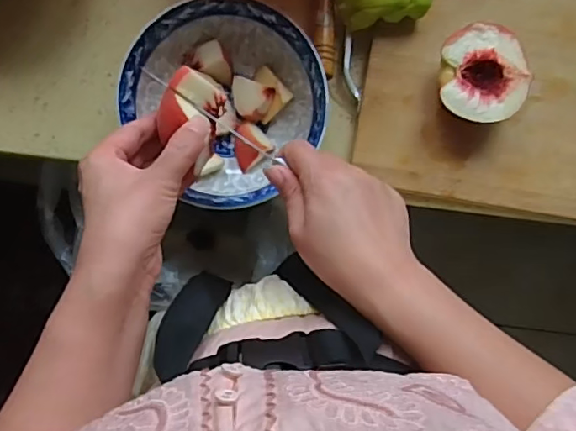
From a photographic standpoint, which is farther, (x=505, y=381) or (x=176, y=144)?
(x=176, y=144)

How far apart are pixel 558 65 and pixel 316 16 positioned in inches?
8.39

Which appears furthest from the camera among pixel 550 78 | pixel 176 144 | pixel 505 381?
pixel 550 78

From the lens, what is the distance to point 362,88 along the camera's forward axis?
19.95 inches

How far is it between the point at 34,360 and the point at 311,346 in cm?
16.7

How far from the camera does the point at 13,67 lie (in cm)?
52.4

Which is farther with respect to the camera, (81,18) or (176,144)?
(81,18)

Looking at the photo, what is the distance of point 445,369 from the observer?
0.325 meters

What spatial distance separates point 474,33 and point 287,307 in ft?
0.881

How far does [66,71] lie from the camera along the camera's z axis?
520 millimetres

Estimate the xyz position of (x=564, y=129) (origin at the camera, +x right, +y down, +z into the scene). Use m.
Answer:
(0.242, -0.073, 0.493)

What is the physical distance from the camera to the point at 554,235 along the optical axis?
1134mm

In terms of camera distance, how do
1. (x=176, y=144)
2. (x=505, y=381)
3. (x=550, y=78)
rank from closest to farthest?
(x=505, y=381)
(x=176, y=144)
(x=550, y=78)

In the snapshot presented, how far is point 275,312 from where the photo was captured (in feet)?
1.322

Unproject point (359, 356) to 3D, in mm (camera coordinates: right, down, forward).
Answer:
(43, 86, 328)

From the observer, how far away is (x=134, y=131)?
1.323 feet

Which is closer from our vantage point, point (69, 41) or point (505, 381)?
point (505, 381)

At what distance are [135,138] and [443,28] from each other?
0.929 ft

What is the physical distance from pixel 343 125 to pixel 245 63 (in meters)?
0.105

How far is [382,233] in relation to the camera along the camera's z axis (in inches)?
14.23

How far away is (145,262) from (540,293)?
41.92 inches

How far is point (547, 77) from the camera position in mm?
493

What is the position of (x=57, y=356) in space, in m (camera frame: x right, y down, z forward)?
(-0.136, 0.084, 0.322)
